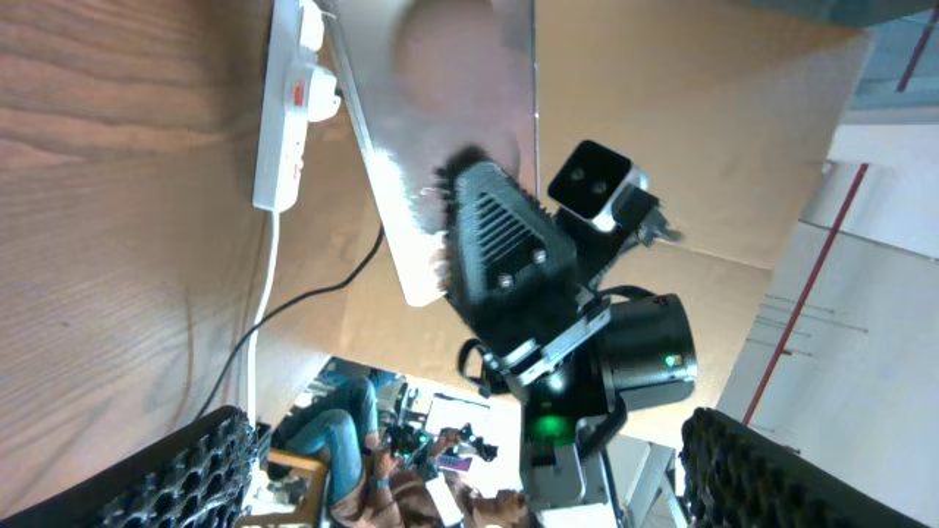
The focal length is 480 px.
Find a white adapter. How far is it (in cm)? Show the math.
Pixel: (301, 100)
Opposite edges: (264, 103), (337, 110)
Size in the image = √((337 - 264)² + (110 - 103)²) = 73 px
Real size ≈ 6.8 cm
Depth = focal length × real size / size in the image = 480 × 6.8 / 73 = 44.7 cm
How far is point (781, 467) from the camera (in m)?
0.072
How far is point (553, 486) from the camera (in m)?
0.309
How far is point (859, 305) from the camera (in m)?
2.846
